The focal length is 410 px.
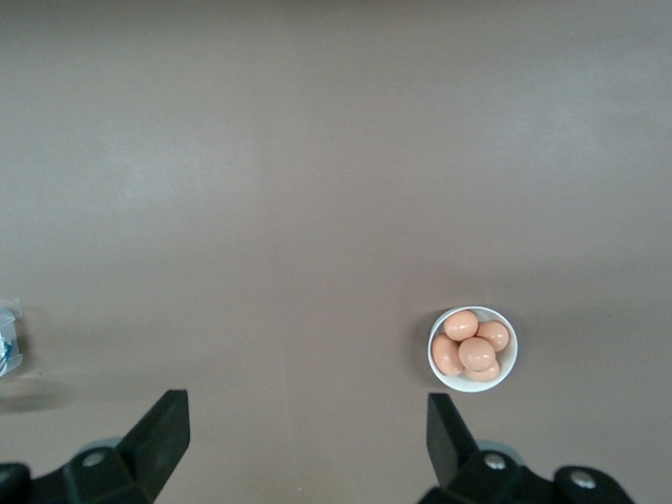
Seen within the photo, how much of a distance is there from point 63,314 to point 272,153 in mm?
389

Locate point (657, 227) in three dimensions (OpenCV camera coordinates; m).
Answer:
(0.439, -0.036, 0.553)

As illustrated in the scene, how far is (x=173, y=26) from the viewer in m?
0.538

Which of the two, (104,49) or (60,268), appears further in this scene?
(60,268)

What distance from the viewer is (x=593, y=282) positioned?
0.565 m

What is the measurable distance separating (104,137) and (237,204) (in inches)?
8.13

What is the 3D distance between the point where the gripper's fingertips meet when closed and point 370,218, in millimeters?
417

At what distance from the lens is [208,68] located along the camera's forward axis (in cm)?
54.3

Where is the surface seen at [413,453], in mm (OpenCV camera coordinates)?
(111, 298, 603)

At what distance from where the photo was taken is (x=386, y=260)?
0.569 meters

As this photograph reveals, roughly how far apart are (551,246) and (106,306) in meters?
0.641

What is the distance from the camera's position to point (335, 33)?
1.750 ft

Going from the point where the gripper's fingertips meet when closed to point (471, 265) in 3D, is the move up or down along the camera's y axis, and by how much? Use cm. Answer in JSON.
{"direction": "up", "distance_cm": 4.4}

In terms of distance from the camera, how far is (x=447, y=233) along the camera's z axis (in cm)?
56.2

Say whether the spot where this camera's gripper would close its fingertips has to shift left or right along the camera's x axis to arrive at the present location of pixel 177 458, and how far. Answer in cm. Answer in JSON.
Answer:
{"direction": "left", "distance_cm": 4.5}

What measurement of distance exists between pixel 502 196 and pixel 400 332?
23.5cm

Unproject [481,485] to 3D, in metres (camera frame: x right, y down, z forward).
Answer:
(0.034, 0.055, 0.095)

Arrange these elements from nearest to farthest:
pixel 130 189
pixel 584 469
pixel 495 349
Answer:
pixel 584 469
pixel 495 349
pixel 130 189

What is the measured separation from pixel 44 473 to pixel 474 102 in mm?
838

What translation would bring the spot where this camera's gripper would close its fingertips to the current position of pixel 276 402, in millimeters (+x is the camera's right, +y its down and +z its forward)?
(-81, 161, 435)

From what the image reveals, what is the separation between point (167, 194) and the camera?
56.6 centimetres

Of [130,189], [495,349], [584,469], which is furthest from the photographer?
[130,189]

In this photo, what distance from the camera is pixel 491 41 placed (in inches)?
20.86

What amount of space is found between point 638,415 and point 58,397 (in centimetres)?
86.1

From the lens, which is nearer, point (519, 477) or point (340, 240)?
point (519, 477)

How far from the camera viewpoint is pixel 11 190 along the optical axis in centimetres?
57.1

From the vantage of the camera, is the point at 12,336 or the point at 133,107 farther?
the point at 12,336
